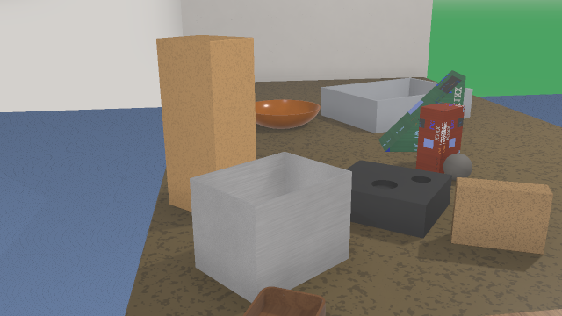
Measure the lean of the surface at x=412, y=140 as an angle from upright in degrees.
0

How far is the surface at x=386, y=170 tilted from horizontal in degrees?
0

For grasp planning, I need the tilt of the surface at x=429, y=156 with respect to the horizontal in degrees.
90

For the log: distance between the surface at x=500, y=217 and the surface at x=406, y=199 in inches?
4.1

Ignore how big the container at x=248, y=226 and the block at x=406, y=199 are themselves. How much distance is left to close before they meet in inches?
2.6

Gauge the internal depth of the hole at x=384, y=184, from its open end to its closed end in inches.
0.3

